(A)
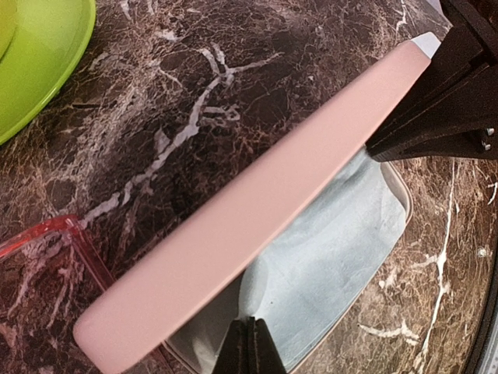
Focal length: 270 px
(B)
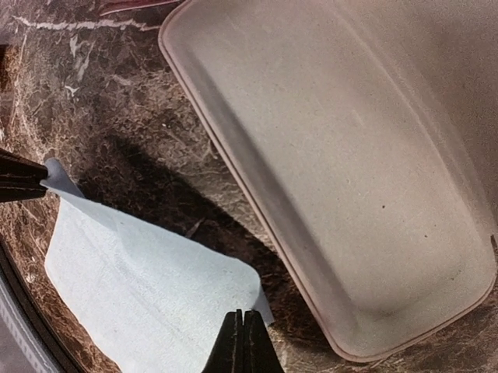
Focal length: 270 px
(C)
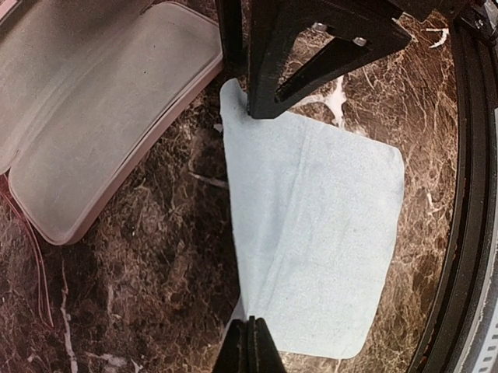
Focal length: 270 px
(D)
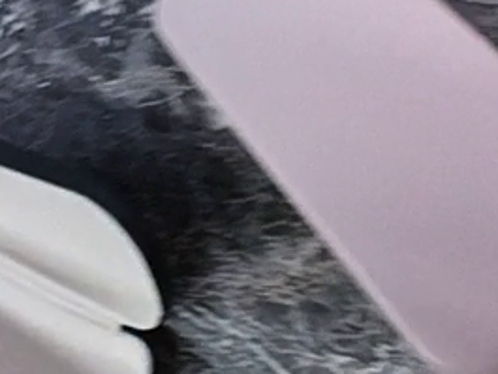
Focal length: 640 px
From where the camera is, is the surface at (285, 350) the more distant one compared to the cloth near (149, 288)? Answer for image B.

No

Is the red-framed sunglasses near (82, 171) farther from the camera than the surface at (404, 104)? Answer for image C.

No

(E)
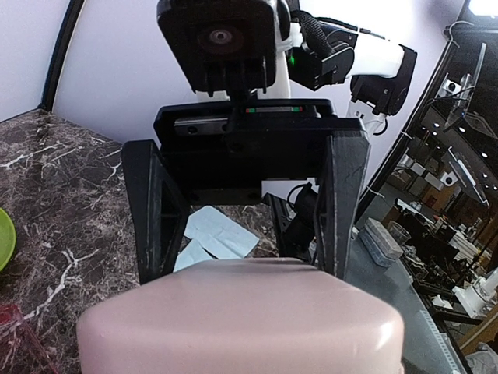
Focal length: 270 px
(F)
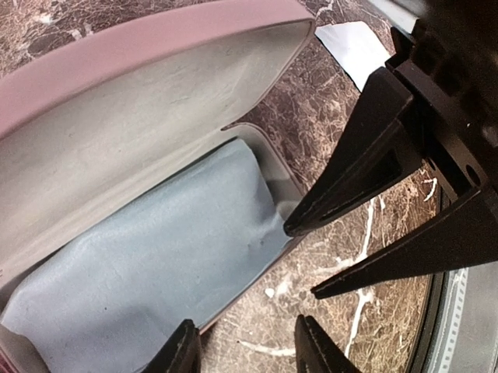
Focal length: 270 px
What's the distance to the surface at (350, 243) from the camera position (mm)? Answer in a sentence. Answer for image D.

Its depth is about 167 millimeters.

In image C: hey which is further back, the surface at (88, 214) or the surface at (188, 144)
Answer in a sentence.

The surface at (188, 144) is further away.

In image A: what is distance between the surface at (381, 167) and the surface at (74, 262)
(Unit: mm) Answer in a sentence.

The distance is about 181 millimeters.

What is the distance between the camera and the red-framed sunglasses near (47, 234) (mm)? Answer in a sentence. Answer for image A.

Its depth is about 107 millimeters.

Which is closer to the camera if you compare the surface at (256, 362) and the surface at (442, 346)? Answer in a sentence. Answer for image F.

Pretty sure it's the surface at (256, 362).

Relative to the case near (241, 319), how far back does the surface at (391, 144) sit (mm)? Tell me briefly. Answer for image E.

Looks like 669 millimeters.

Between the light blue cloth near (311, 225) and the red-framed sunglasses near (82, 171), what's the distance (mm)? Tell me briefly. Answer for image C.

Looks like 137 millimeters.

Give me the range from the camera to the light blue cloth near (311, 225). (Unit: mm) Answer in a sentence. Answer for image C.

The light blue cloth near (311, 225) sits about 145 millimeters away.

